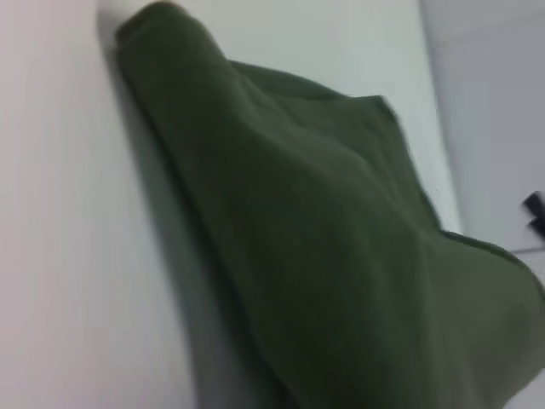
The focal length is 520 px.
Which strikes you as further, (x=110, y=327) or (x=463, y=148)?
(x=463, y=148)

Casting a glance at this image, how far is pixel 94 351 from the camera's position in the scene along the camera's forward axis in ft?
0.456

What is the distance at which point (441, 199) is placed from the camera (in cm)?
77.8

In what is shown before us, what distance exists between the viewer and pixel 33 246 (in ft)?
0.425

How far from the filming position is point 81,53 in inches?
6.25

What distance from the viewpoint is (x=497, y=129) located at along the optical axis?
0.825 metres

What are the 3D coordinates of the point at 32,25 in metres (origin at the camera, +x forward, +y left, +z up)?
(0.144, 0.064, 0.050)

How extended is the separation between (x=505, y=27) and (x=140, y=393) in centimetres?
88.8

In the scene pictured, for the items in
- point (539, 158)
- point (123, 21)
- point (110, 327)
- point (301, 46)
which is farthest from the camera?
point (539, 158)

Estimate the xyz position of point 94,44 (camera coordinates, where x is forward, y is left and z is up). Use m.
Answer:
(0.165, 0.054, 0.051)

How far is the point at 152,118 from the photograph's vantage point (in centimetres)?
17.9

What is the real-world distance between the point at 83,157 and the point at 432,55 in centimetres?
86.3

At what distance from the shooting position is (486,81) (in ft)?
2.785

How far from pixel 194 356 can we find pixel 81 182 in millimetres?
70

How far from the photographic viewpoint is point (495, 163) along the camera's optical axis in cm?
81.7

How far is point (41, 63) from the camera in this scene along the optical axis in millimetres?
144

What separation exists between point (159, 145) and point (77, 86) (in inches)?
1.46

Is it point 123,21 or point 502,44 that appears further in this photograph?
point 502,44

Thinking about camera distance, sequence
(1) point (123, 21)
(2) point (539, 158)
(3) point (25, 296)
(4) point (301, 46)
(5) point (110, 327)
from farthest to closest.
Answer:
(2) point (539, 158) → (4) point (301, 46) → (1) point (123, 21) → (5) point (110, 327) → (3) point (25, 296)

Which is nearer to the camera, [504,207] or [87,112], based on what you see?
[87,112]

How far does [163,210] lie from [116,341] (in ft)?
0.159

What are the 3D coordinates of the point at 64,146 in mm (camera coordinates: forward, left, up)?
(145, 56, 17)

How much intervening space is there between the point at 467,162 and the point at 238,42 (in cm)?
66.7
